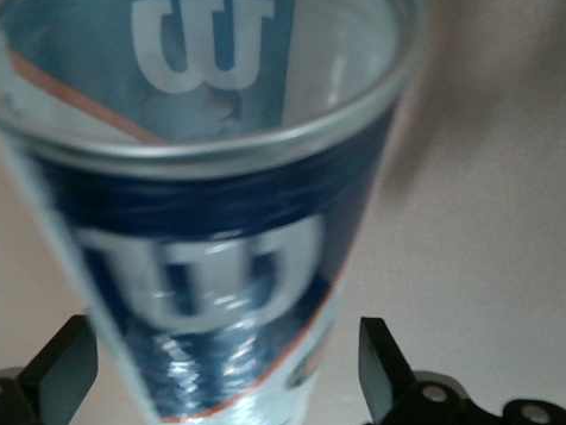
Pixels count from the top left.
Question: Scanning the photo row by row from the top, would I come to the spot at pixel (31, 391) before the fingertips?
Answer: No.

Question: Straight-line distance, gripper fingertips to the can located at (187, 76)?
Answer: My estimate: 0.096 m.

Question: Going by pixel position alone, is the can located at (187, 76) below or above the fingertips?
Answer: The can located at (187, 76) appears above the fingertips in the photo.

